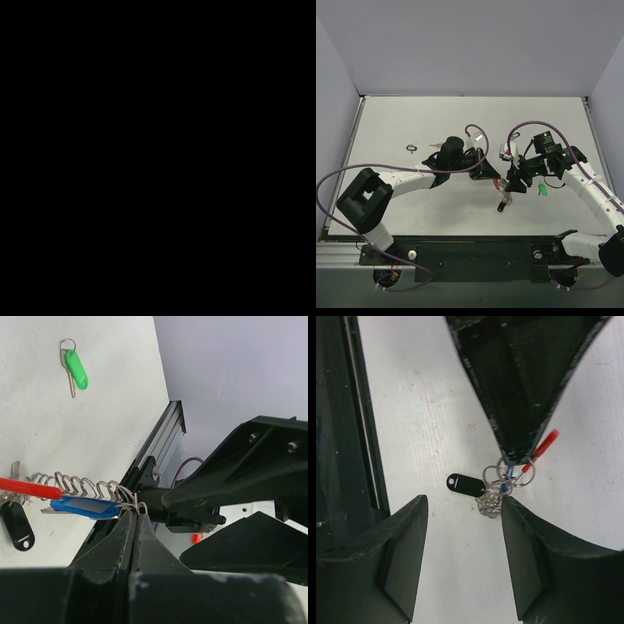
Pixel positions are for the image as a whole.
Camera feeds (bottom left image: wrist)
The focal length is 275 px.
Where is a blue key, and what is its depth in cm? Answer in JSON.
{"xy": [83, 508], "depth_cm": 17.4}
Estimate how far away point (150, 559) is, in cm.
8.4
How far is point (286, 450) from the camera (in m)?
0.157
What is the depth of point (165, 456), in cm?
61.8
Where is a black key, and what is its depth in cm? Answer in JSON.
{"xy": [15, 523], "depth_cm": 24.9}
